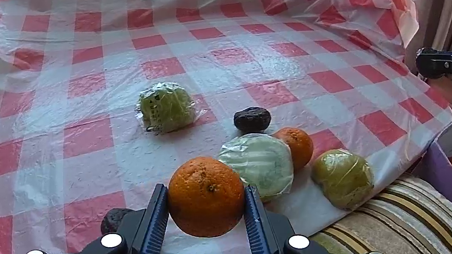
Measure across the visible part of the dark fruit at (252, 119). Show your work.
True size ~ 3.8 cm
Endpoints: (233, 122), (271, 118)
Size in the image = sqrt((271 - 233)**2 + (122 - 118)**2) = 38 px
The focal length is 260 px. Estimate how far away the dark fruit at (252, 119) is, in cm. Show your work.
Distance = focal length * true size / size in the image = 260 * 3.8 / 38 = 26.0 cm
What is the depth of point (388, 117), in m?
0.301
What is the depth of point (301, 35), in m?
0.508
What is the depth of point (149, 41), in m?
0.453
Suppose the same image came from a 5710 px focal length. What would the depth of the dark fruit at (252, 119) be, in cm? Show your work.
Distance = focal length * true size / size in the image = 5710 * 3.8 / 38 = 571.0 cm
